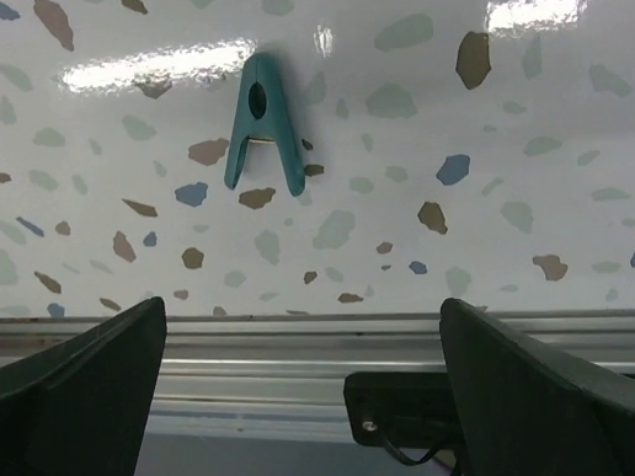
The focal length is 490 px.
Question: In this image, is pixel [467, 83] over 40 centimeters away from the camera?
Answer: no

